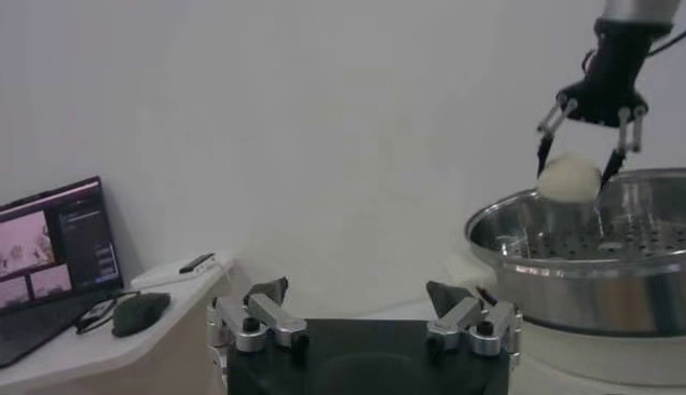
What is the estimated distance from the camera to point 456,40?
0.653 metres

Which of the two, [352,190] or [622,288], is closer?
[622,288]

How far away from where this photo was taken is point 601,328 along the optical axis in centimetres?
31.4

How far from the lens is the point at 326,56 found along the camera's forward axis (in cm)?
68.9

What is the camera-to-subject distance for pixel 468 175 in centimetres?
69.9

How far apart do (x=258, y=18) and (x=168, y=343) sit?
76.3 cm

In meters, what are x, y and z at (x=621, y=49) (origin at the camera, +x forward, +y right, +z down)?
(0.357, 0.284, -0.151)

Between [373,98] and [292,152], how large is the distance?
0.196 m

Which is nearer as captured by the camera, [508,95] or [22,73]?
[508,95]

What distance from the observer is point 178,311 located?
0.570m

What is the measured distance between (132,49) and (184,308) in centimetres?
54.4

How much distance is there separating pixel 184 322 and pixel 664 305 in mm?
866

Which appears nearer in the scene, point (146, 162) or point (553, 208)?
point (553, 208)

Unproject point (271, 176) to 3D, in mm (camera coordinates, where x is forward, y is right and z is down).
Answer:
(750, -151, -44)

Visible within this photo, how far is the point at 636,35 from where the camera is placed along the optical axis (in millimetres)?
346

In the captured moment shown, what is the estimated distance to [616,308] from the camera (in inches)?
11.93

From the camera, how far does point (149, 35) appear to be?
28.57 inches

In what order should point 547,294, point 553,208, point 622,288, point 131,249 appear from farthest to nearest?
point 131,249 > point 553,208 > point 547,294 > point 622,288

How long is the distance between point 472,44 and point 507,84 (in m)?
0.098

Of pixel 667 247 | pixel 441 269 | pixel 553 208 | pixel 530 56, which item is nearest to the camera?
pixel 667 247

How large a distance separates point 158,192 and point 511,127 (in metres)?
0.753

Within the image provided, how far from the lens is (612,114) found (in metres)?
0.392

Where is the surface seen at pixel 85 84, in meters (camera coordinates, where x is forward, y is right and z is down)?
(0.764, -0.557, -0.244)
